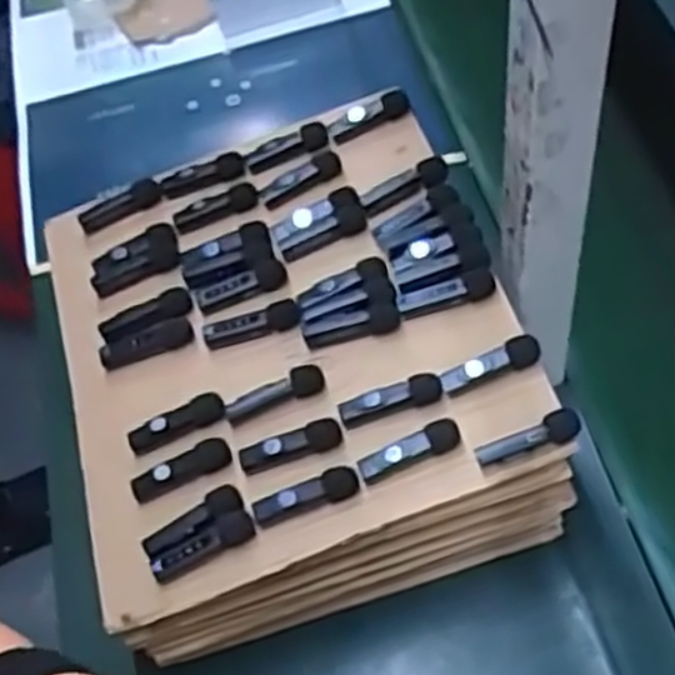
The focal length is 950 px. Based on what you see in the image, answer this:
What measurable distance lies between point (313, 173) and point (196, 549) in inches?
11.62

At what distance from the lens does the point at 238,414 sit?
0.62m

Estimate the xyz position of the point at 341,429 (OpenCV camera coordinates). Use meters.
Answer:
(0.003, 0.058, 0.594)

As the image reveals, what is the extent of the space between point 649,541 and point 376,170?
1.086ft

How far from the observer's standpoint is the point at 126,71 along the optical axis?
1.04 m

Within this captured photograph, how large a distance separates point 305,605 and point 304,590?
0.076 ft

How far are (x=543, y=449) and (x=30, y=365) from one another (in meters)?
1.29

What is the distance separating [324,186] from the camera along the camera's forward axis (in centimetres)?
70.6

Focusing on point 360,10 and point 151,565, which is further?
point 360,10

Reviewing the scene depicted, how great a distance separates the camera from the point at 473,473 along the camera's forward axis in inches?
22.06

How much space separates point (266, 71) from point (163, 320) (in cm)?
43.2

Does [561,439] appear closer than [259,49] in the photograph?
Yes

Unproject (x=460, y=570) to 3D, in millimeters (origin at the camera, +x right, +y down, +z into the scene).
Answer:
(87, 164, 658)

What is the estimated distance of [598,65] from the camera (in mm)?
484

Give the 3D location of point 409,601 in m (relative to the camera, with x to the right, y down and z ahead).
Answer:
(0.051, 0.188, 0.664)

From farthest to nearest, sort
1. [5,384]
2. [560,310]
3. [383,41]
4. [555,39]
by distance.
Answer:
[5,384], [383,41], [560,310], [555,39]

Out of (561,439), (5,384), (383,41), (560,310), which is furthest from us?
(5,384)

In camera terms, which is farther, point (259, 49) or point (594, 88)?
point (259, 49)

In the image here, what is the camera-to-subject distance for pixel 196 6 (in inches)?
41.64

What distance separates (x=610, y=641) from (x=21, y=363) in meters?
1.28

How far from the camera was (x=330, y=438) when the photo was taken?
1.945 ft

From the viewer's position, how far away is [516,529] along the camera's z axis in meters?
0.63

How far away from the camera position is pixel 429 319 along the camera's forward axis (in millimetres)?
630
